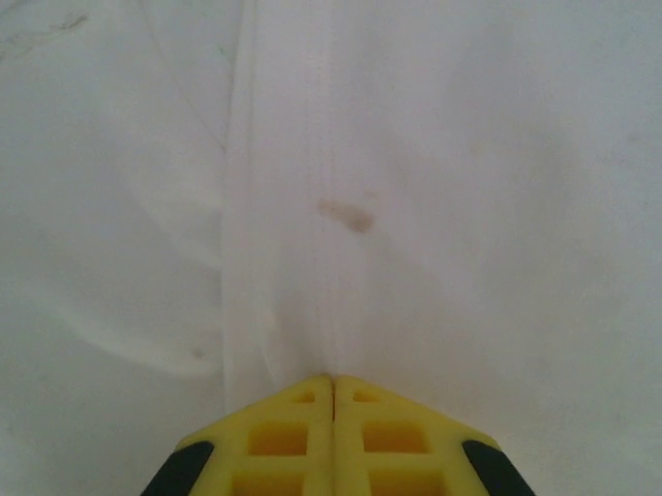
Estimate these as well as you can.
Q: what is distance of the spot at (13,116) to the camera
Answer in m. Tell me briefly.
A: Close to 0.113m.
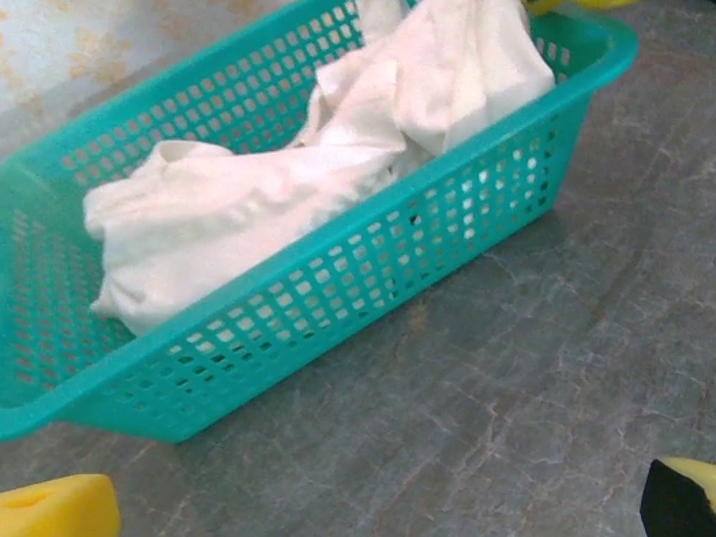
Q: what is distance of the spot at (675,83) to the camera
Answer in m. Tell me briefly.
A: Close to 0.382m.
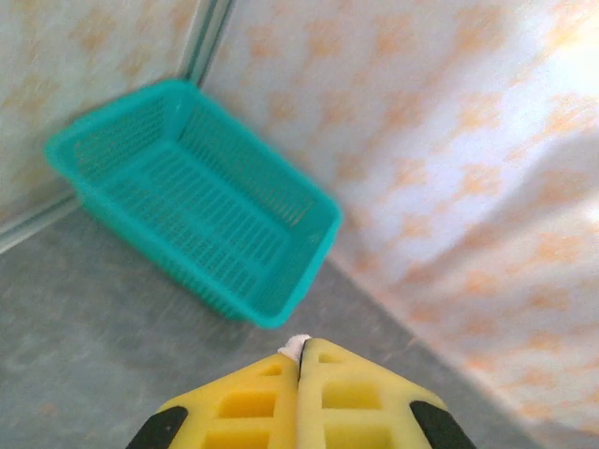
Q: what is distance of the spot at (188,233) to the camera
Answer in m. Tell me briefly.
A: Close to 0.560m.
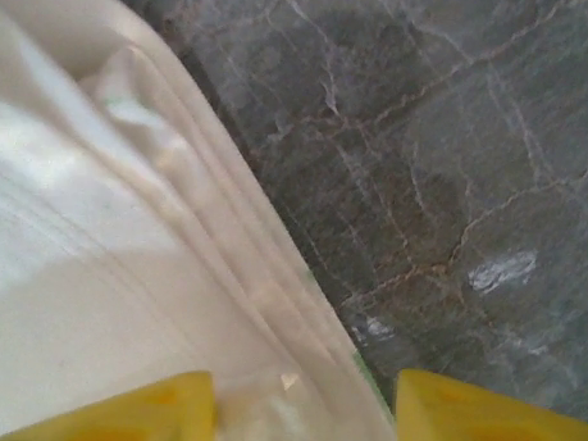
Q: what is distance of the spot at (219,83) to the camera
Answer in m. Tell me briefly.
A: Close to 0.102m.
